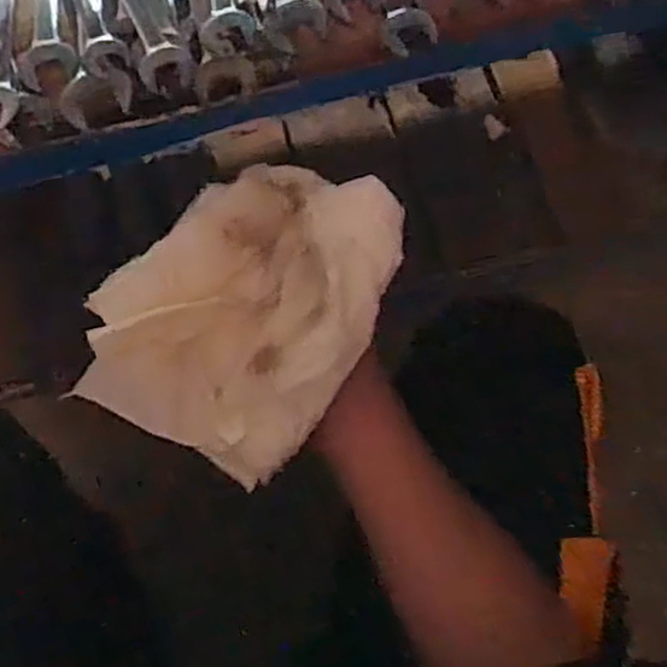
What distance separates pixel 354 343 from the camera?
0.535m

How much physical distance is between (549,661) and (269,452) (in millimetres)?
215

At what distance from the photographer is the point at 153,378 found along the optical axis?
538 mm

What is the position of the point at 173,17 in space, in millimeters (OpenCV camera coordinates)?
(-118, -232, 580)

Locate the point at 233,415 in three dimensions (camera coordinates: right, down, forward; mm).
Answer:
(-66, 53, 536)

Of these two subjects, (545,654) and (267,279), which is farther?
(267,279)

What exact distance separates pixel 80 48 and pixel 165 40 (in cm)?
6.7

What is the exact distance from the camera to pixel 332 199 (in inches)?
21.59

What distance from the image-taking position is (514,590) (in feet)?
1.724

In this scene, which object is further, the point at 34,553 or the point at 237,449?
the point at 34,553

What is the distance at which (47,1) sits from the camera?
60.2 cm

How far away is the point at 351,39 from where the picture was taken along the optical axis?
1.870 feet

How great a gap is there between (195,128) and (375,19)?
15.1cm

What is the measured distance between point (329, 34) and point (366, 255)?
0.541 ft

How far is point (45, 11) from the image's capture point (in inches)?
23.63

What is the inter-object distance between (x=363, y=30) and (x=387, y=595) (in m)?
0.390

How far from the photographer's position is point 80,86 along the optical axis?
1.876ft

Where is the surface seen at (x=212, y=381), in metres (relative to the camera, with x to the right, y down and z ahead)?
(-0.080, 0.031, 0.537)

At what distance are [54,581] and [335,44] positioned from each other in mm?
435

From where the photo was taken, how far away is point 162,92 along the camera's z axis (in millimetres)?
557
